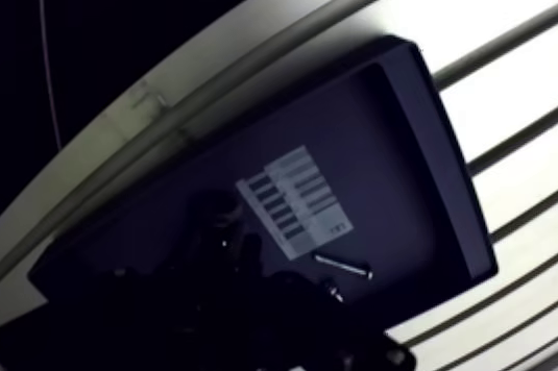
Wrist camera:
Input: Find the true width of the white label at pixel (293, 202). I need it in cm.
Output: 3.5
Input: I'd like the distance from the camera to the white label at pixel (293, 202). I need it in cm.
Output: 18.4
